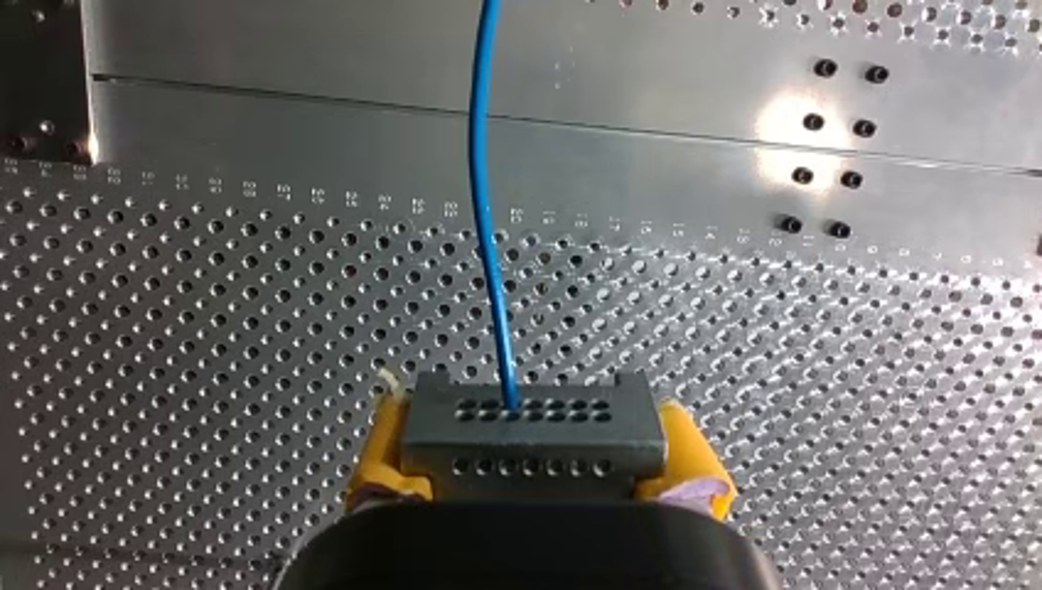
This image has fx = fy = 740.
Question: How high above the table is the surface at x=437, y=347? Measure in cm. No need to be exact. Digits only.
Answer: 0

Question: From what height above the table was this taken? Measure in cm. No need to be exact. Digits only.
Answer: 44

